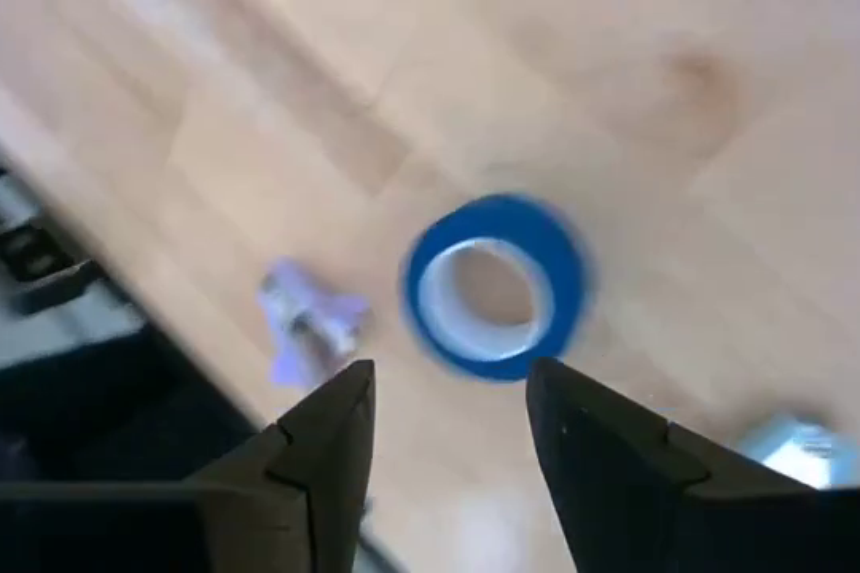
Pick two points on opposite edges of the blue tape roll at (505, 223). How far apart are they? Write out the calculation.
Physical size: about 6.2 cm
Edge pixels: (421, 337), (570, 242)
Size in pixels = sqrt((570 - 421)^2 + (337 - 242)^2) = 177 px
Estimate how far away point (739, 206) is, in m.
0.150
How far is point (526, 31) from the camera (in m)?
0.162
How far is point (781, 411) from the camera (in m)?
0.164
